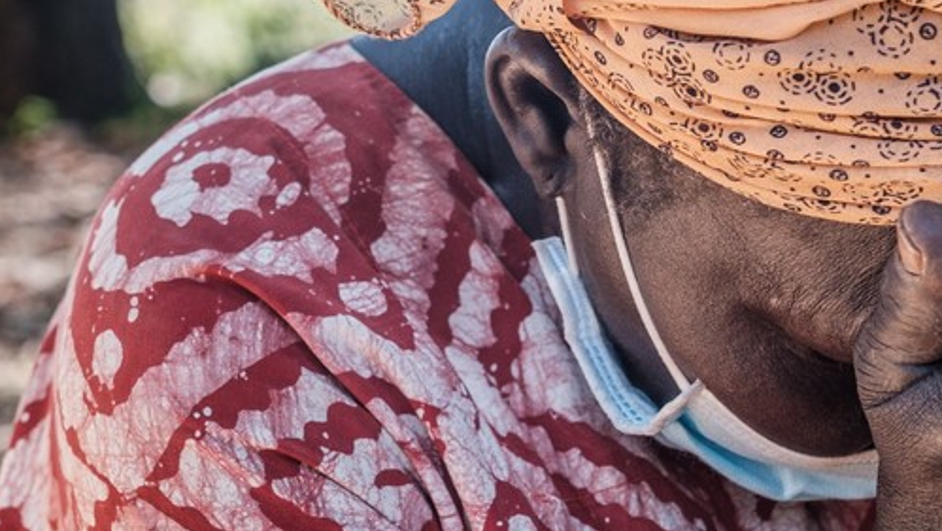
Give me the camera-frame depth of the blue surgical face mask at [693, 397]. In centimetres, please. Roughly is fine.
I'd say 80 cm.
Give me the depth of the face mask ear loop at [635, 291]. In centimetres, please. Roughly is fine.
I'd say 80 cm.
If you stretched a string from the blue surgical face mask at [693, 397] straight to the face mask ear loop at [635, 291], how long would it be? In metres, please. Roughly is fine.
Close to 0.03 m.
